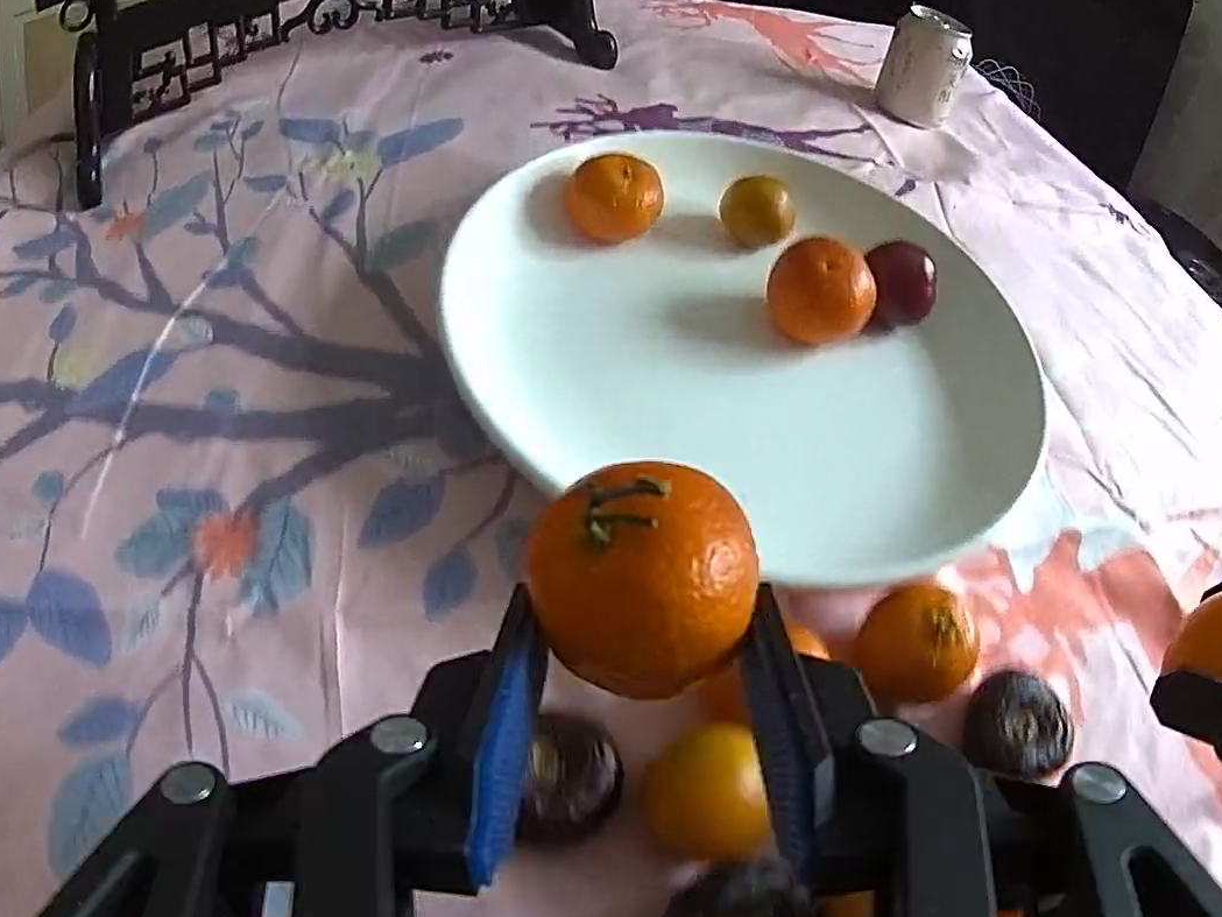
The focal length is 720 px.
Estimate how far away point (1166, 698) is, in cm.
13.1
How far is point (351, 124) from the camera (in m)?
0.381
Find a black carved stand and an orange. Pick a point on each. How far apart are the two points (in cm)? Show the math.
Black carved stand: pixel (145, 61), depth ≈ 34.6 cm
Orange: pixel (642, 561), depth ≈ 9.8 cm
Offset in the image plane ≈ 41.6 cm
Depth offset = 34.6 - 9.8 = 24.8 cm
Straight-line distance = √(offset in the image plane² + depth offset²) = √(41.6² + 24.8²) = 48.4 cm
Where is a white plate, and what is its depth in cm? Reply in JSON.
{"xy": [869, 455], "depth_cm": 26.9}
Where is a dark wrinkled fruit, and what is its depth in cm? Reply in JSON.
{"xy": [1018, 728], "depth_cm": 18.8}
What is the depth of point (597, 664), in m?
0.100
